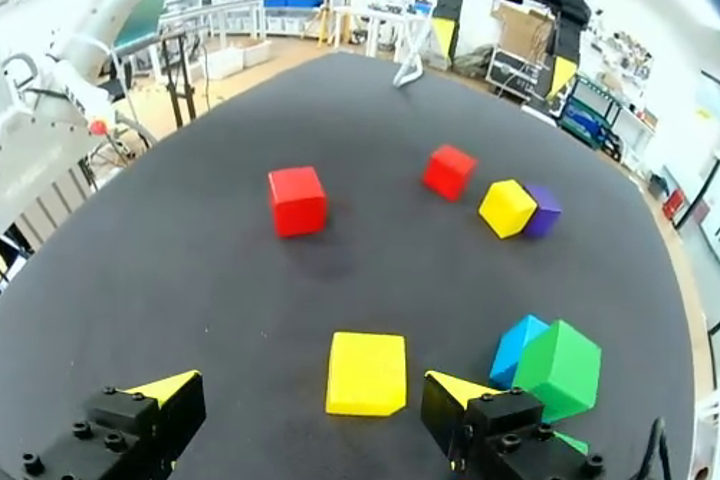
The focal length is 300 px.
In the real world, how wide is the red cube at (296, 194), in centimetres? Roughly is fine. My estimate is 3 centimetres.
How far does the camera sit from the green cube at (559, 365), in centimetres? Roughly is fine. The green cube at (559, 365) sits about 9 centimetres away.
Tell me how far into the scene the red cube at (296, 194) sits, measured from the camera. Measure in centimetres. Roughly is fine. Somewhere near 17 centimetres.
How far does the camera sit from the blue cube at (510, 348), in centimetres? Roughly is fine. Roughly 13 centimetres from the viewpoint.
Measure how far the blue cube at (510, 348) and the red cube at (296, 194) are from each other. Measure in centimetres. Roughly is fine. It comes to 15 centimetres.
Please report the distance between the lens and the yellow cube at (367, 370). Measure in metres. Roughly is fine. Roughly 0.11 metres.
